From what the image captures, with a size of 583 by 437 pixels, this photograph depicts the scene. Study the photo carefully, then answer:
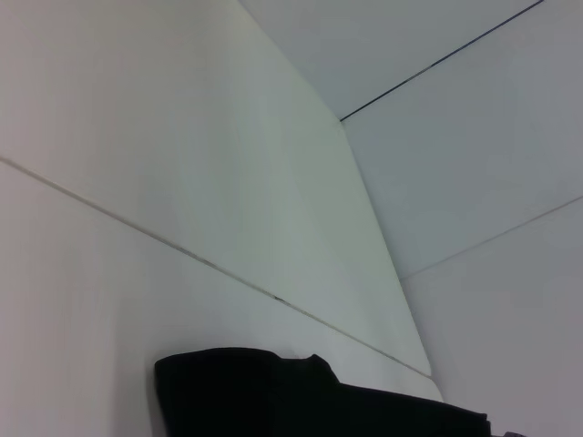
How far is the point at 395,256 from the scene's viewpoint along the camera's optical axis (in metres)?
1.011

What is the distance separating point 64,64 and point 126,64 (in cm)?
8.6

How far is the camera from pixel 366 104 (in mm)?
1140

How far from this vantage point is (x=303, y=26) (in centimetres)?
94.8

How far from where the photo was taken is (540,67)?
3.145ft

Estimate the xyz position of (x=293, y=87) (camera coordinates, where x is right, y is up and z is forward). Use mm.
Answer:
(15, 231, 955)

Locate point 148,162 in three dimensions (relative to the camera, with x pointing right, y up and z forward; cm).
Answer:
(-11.1, 4.8, 44.8)

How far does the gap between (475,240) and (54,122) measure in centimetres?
74.2

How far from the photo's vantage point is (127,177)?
413mm

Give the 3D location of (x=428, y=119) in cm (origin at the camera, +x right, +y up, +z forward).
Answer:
(27.1, 19.4, 105.6)

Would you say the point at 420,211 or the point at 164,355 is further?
the point at 420,211

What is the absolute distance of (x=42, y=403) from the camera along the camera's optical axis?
0.878 feet

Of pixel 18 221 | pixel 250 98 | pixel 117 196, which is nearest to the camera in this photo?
pixel 18 221

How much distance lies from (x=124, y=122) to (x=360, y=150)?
73.5 cm

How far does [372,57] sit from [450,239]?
0.367m

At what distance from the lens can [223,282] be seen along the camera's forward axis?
464mm

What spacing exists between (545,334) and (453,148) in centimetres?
35.8

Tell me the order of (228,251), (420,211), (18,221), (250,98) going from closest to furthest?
(18,221)
(228,251)
(250,98)
(420,211)

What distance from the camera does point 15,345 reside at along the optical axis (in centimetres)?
27.0

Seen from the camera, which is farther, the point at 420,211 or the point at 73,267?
the point at 420,211

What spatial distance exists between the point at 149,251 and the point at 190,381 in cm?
9.8

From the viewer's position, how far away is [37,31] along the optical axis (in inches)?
15.84

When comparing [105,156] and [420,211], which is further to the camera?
[420,211]
